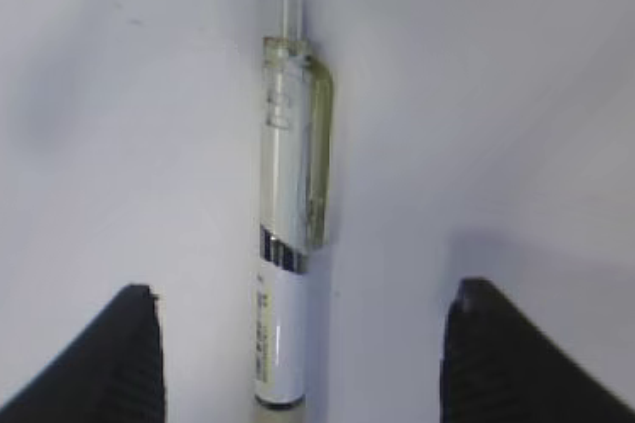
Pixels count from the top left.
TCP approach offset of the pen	7 cm
